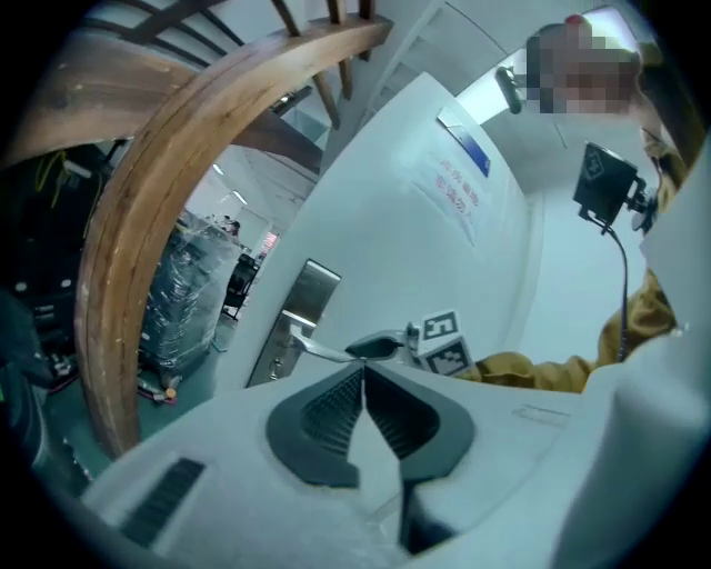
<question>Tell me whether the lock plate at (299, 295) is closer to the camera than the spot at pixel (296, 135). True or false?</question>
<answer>True</answer>
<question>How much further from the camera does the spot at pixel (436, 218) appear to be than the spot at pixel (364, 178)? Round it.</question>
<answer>Approx. 7 cm</answer>
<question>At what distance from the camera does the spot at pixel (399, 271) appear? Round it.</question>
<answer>Approx. 36 cm</answer>
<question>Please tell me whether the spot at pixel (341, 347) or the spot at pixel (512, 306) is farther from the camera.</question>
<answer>The spot at pixel (512, 306)</answer>
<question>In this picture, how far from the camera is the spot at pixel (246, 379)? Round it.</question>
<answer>Approx. 27 cm</answer>
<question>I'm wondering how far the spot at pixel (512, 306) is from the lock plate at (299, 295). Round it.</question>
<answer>Approx. 81 cm</answer>
